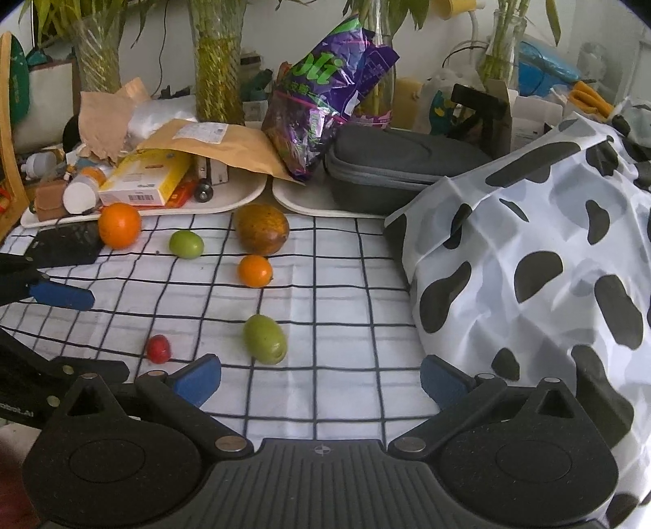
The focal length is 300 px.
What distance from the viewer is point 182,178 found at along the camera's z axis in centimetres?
36.8

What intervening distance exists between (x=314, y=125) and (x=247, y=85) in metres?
0.487

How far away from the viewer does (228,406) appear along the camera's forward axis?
0.191 metres

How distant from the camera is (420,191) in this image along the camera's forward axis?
0.281 meters

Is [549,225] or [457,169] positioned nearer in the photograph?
[549,225]

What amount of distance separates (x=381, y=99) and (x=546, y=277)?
1.121ft

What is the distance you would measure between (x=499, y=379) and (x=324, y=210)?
0.270 metres

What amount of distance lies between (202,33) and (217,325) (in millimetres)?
388

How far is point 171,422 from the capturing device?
0.201ft

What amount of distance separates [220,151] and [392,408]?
300 millimetres

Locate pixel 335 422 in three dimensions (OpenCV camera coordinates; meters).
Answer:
(0.009, 0.093, 0.189)

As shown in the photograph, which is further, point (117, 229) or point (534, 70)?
point (534, 70)

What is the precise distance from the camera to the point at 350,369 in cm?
21.7

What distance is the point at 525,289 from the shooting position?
202 mm

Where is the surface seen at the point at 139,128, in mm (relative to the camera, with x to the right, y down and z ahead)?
(-276, -233, 354)

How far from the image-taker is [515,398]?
0.230 feet

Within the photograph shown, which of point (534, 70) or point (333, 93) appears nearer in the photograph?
point (333, 93)

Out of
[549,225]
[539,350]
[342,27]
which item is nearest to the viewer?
[539,350]

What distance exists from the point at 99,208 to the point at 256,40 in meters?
0.712

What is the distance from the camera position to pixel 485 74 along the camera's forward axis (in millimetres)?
366

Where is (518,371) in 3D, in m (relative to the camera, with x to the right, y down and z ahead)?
(0.137, 0.062, 0.175)

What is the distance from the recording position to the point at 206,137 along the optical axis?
308 mm

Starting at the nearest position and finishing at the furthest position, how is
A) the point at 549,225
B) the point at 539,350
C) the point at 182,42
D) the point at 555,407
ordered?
the point at 555,407, the point at 539,350, the point at 549,225, the point at 182,42
